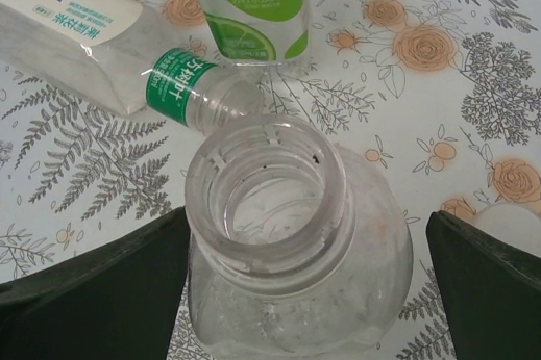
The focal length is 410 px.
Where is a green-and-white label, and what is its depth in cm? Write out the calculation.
Pixel: (174, 75)
Edges: (162, 112), (190, 53)
Span in pixels = √((190 − 162)² + (112 − 53)²) = 65 px
True span ≈ 3.7 cm
Distance = focal length × true span ÷ span in pixels = 410 × 3.7 ÷ 65 = 23.3 cm
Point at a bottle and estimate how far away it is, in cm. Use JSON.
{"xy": [100, 46], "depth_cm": 21.6}
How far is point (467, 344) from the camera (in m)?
0.11
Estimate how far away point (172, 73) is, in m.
0.22
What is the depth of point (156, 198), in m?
0.24
